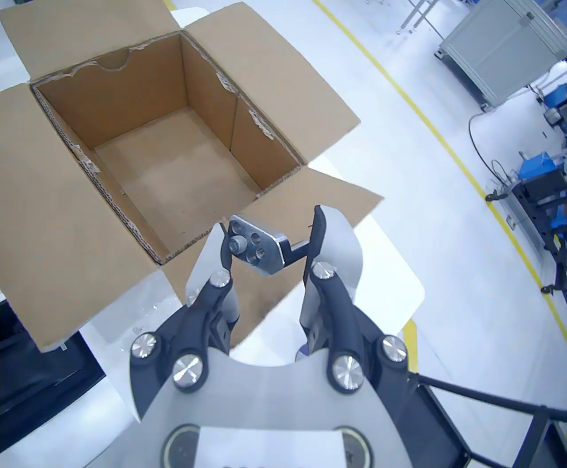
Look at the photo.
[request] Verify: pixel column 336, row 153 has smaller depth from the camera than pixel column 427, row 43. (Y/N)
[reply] Y
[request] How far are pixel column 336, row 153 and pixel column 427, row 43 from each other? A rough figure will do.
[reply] 2.4 meters
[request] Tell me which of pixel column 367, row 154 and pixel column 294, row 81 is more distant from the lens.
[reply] pixel column 367, row 154
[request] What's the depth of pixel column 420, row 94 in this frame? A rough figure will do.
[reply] 1.9 meters
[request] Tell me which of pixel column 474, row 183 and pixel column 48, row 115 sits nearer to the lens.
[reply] pixel column 48, row 115
